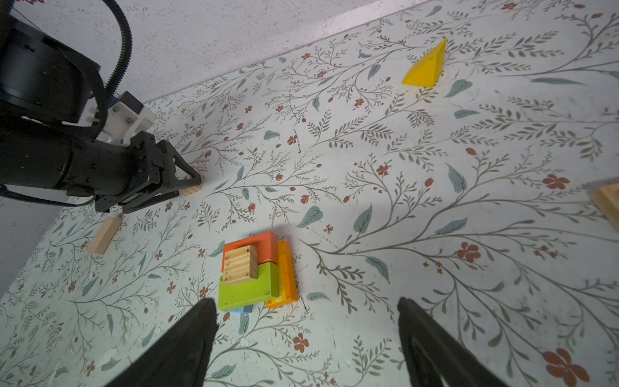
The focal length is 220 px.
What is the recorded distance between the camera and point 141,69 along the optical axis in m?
0.591

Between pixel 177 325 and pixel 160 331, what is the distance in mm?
255

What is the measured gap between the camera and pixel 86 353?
0.286 m

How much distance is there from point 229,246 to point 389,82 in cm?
29.1

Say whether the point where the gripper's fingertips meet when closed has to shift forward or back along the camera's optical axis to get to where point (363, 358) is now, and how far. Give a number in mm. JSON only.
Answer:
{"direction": "forward", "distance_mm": 80}

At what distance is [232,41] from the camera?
50.2 centimetres

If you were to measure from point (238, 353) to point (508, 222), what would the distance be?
26.9 centimetres

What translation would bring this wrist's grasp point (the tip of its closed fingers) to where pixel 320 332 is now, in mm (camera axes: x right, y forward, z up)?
(13, 100, -71)

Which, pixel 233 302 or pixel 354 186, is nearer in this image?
pixel 233 302

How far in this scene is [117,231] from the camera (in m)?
0.389

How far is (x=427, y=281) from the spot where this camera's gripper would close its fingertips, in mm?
136

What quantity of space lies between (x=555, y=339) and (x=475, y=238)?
7.0cm

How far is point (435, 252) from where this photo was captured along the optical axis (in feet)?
0.621

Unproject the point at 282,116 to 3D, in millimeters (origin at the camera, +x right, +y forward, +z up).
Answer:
(-41, 358, 111)

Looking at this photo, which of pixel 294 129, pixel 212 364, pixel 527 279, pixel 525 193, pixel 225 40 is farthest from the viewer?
pixel 225 40

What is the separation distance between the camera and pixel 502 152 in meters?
0.205

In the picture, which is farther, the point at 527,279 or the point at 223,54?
the point at 223,54

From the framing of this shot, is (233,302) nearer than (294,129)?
Yes

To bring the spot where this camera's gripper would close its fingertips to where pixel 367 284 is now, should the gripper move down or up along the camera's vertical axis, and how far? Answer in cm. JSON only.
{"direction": "down", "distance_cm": 3.2}

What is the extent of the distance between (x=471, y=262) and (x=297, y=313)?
0.521ft

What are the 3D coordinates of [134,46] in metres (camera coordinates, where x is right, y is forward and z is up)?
(-0.435, 0.541, 0.334)

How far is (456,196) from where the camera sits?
203mm

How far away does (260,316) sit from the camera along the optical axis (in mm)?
222

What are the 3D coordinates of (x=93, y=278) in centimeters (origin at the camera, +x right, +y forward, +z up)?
(-34.9, 35.3, -13.9)

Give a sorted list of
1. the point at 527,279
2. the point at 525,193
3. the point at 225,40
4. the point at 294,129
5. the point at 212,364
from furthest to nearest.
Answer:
the point at 225,40, the point at 294,129, the point at 212,364, the point at 525,193, the point at 527,279

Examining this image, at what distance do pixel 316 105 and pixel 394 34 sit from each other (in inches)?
6.64

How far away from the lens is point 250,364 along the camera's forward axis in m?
0.205
